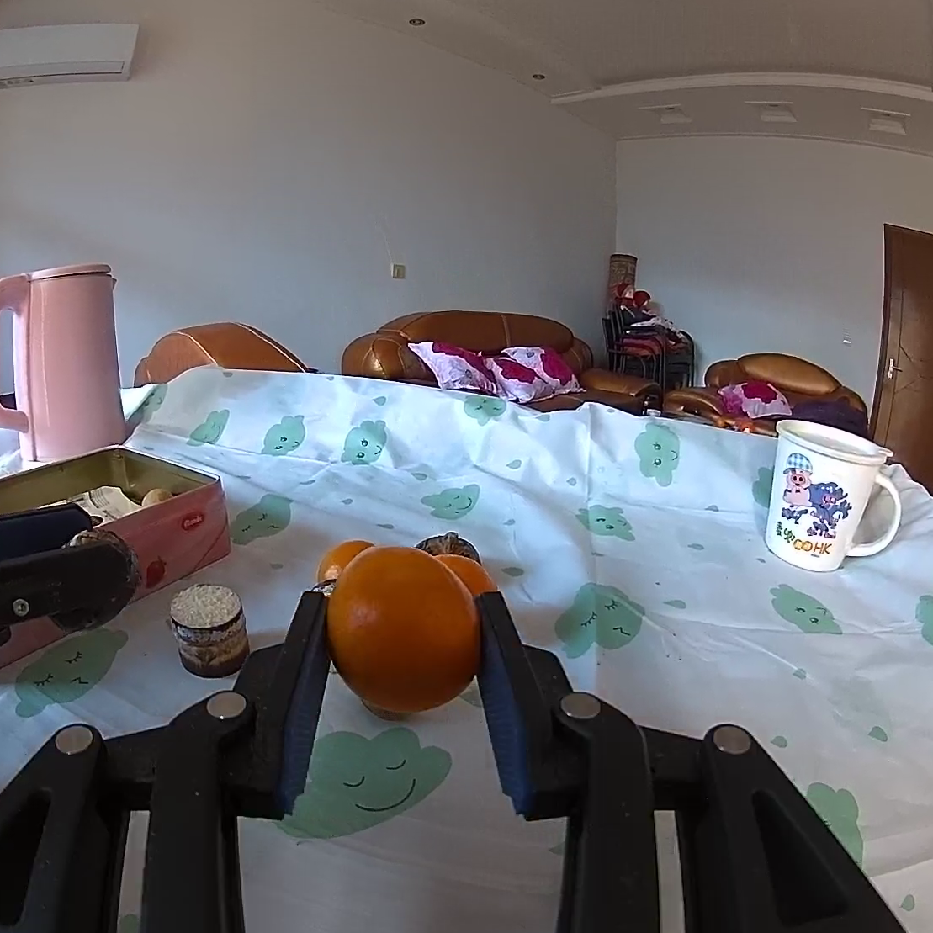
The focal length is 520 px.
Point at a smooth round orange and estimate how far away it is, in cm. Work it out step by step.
Pixel: (402, 628)
Endpoints: (327, 630), (479, 630)
Size in the image = 479 - 327 = 152 px
Actual size: about 3.1 cm
Distance from the camera = focal length * actual size / size in the image = 520 * 3.1 / 152 = 10.6 cm
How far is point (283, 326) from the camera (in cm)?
270.5
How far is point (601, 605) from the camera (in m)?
0.248
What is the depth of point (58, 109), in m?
1.614
